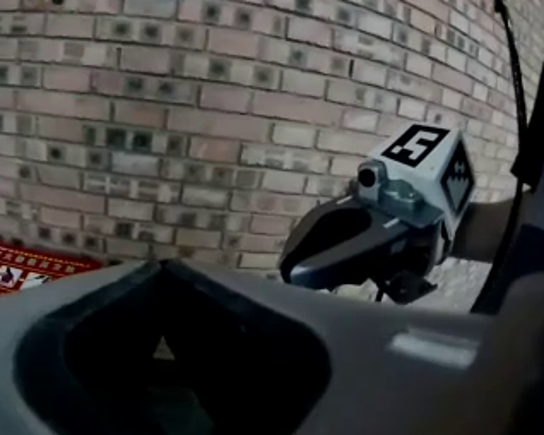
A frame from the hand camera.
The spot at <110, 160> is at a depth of 495 mm.
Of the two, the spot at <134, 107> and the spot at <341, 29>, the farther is the spot at <341, 29>.
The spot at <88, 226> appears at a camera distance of 558 mm.
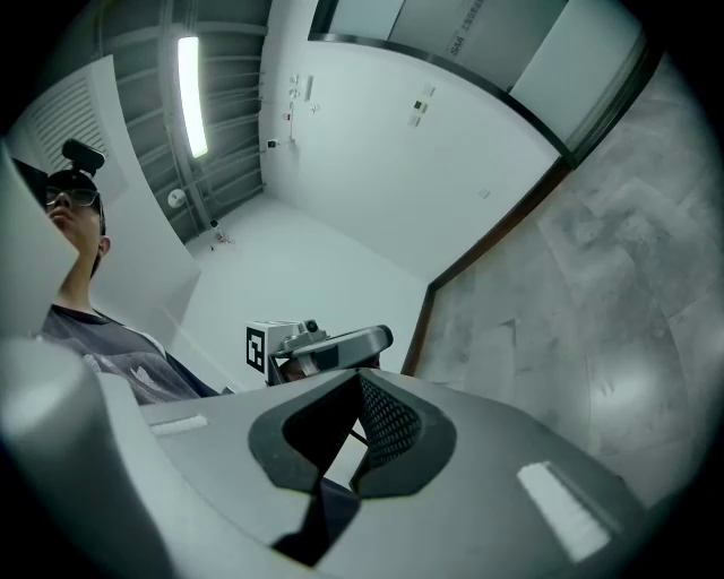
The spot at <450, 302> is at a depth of 1896 mm.
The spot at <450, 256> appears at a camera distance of 1990 mm.
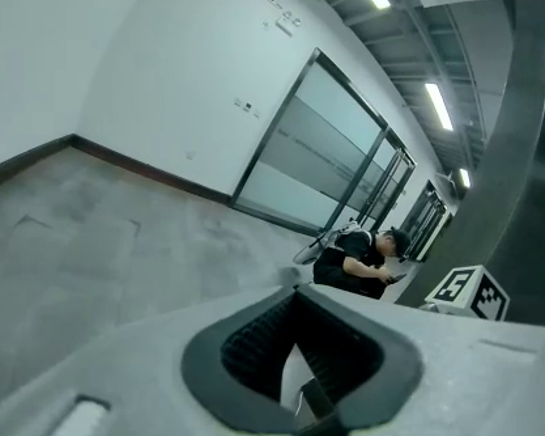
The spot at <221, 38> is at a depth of 1801 mm.
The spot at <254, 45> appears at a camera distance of 1955 mm.
